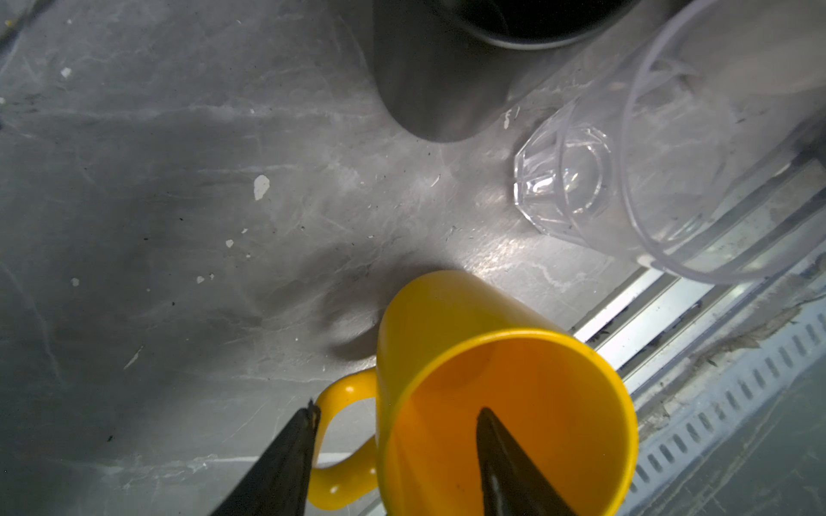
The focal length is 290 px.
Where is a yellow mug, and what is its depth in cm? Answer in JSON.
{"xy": [423, 377], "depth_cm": 8.0}
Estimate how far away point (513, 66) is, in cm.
7.8
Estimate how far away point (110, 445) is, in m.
0.18
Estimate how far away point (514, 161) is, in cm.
17.0
